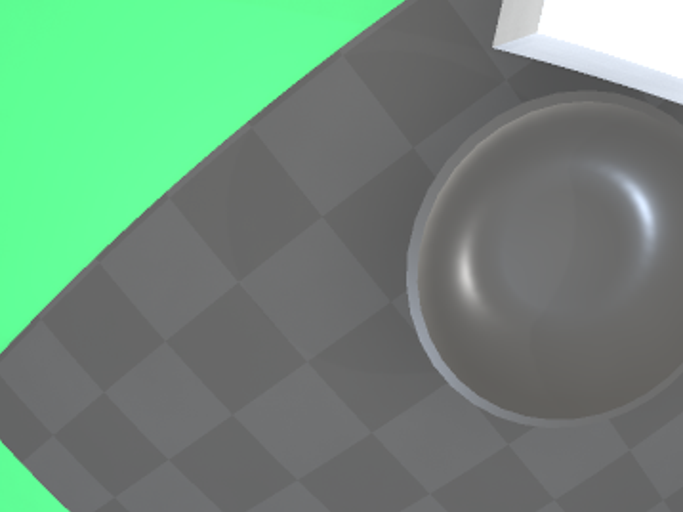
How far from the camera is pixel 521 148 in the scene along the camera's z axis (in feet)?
0.561

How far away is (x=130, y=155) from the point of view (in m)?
0.190

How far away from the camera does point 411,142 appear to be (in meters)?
0.183

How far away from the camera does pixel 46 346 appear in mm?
209

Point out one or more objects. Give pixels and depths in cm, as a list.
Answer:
- bowl (571, 258): 18.5 cm

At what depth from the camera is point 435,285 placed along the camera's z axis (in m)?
0.178

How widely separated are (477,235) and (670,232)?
6.4 centimetres

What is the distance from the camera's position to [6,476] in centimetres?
23.0

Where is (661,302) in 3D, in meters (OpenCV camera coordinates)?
(0.104, 0.015, 0.181)

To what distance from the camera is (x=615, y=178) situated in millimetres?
176

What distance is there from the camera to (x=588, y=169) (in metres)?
0.177

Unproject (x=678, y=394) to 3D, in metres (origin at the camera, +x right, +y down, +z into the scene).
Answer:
(0.125, 0.053, 0.201)
